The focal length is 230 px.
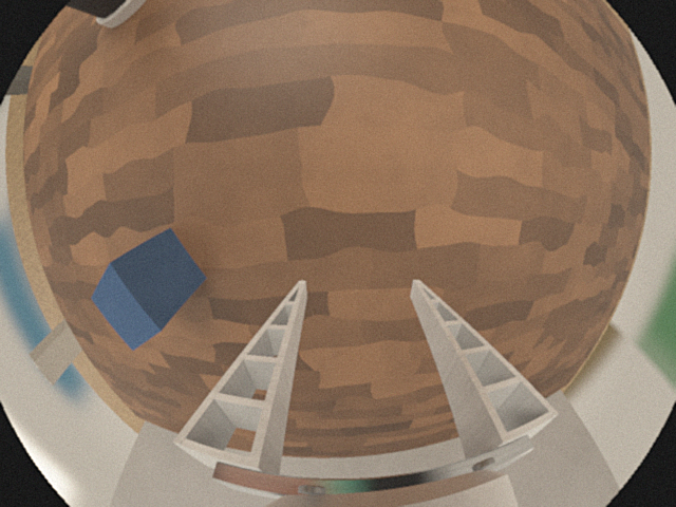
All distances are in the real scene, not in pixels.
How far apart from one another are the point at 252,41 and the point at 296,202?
132 mm

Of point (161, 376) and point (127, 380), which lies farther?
point (127, 380)

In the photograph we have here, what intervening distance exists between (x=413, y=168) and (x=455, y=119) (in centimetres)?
5.4

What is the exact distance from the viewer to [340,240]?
17.0cm

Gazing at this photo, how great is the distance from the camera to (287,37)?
0.357 feet

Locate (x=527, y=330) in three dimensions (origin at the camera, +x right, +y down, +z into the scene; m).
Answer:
(0.260, 0.105, 0.226)

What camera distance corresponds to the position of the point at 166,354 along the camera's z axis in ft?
0.722

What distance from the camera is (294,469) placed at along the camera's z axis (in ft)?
1.148

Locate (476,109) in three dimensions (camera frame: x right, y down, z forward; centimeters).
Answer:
(10.9, -11.3, 13.1)

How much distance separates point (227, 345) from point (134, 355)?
0.203 metres

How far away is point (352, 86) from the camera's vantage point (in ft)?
0.417

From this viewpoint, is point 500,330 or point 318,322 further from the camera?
point 500,330

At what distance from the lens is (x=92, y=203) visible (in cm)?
14.2

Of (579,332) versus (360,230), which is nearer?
(360,230)

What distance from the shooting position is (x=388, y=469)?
0.345 m

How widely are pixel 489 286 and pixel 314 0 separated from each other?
29.6cm

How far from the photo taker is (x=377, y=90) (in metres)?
0.128
